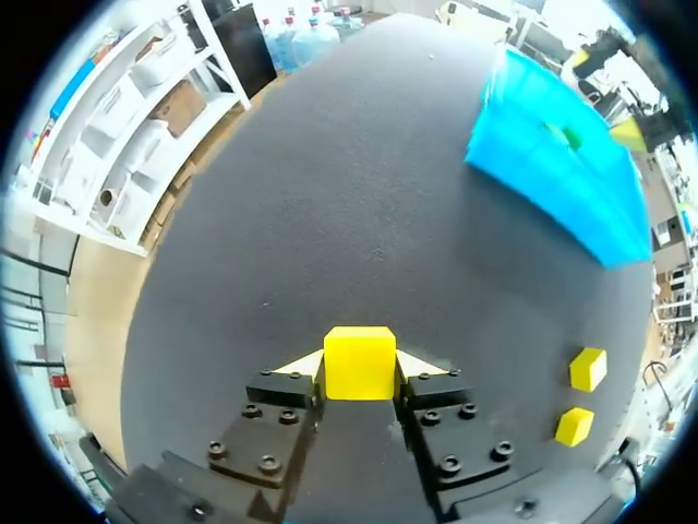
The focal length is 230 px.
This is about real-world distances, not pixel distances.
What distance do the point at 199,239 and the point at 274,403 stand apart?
15.9 centimetres

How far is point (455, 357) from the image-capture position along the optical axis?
0.468ft

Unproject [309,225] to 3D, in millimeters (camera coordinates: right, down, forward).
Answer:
(-36, -30, 161)

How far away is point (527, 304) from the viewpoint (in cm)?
14.8

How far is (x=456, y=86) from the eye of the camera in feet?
0.63

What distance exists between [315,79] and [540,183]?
0.25 m

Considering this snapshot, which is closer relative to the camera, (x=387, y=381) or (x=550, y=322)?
(x=387, y=381)

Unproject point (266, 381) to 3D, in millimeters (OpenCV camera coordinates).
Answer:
(-35, 44, 74)

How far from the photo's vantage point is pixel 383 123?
0.18 meters

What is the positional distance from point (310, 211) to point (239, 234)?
60mm

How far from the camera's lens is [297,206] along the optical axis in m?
0.16

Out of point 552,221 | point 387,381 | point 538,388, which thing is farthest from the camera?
point 552,221

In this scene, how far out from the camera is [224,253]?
0.519 feet

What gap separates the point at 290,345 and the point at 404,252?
0.10 meters

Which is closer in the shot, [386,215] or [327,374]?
[327,374]

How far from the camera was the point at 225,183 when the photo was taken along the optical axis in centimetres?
17.0

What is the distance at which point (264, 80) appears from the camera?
1.06 metres

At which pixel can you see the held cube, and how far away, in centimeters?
(359,354), 10.1 centimeters
